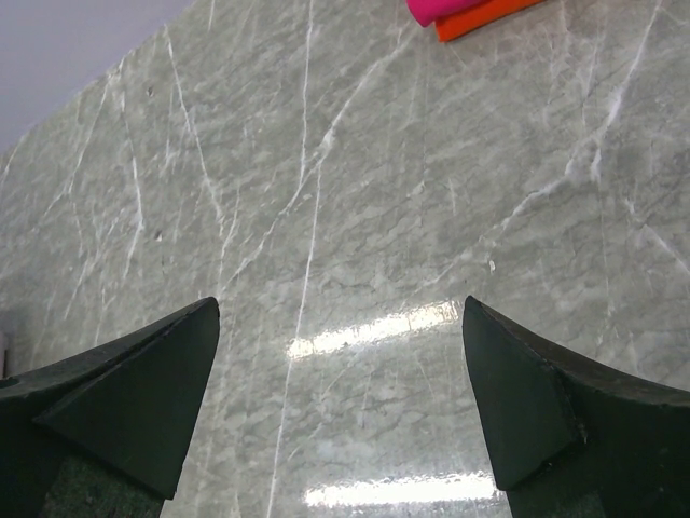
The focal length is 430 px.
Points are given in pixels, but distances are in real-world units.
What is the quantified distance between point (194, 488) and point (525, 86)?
444 millimetres

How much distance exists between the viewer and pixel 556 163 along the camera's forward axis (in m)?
0.286

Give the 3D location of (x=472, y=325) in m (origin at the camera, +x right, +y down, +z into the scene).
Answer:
(0.038, 0.022, 0.135)

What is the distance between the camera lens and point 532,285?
0.281m

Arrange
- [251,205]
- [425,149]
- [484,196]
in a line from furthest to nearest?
[251,205]
[425,149]
[484,196]

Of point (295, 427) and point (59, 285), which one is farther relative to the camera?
point (59, 285)

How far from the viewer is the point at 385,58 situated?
36.9 cm

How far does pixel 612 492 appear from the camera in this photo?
65mm

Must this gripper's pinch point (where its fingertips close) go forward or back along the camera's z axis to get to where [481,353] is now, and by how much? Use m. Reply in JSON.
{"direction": "back", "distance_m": 0.024}

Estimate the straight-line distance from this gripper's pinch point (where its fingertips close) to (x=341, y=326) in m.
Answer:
0.200

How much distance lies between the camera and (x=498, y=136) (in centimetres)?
30.9

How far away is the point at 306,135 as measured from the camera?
1.301ft

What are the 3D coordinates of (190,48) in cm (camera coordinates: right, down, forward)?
(-19.8, -25.2, 50.8)

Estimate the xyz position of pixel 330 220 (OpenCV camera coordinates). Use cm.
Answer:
(-2.0, -3.1, 36.8)

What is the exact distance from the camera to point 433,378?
30.2 centimetres

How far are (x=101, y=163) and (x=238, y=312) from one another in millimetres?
329

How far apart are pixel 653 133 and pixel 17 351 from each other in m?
0.762

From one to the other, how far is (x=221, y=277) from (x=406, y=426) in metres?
0.228

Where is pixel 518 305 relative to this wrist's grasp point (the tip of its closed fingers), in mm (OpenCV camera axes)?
(115, 14, 134)

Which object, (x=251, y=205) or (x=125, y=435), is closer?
(x=125, y=435)

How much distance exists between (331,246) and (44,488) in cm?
30.0

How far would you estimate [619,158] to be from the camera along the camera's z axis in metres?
0.269

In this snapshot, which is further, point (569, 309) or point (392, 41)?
point (392, 41)

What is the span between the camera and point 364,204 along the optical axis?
1.161 feet

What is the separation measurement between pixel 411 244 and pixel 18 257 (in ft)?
2.048

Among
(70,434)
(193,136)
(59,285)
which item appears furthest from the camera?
(59,285)

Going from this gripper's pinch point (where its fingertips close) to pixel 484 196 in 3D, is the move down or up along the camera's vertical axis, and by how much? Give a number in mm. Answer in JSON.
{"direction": "up", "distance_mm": 62}
